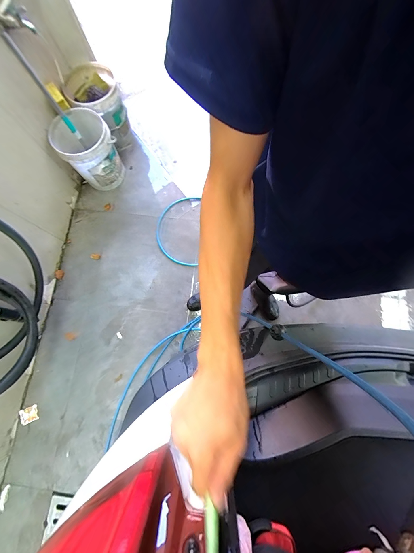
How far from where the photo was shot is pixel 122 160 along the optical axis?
1518 mm

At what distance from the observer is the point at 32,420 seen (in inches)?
48.68

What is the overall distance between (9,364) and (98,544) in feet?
3.705

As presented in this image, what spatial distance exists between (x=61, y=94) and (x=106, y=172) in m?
0.385

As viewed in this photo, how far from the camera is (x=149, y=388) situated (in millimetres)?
644

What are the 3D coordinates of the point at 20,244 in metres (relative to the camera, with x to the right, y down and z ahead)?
(-0.911, -0.155, 1.117)

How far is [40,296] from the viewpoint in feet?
4.237

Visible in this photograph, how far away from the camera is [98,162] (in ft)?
4.198

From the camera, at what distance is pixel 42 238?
4.170ft

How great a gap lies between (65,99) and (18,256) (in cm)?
80.5

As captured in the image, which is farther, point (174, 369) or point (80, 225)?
point (80, 225)

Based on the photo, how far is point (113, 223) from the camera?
4.852ft

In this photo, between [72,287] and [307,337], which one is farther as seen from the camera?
[72,287]

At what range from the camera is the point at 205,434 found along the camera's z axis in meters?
0.224

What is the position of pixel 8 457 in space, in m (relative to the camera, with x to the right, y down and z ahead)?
(-1.026, 0.932, 1.181)

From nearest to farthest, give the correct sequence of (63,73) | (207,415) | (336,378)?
(207,415) → (336,378) → (63,73)

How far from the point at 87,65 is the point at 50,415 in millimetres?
1906

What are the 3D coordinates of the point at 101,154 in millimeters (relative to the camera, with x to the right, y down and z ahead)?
(-583, -670, 1262)

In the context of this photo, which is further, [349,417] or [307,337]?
[307,337]

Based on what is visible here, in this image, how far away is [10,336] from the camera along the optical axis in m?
1.133

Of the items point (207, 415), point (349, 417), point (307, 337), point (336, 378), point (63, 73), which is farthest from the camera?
point (63, 73)

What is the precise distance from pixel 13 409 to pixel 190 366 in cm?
123.4

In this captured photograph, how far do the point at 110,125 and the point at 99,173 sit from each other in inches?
11.75
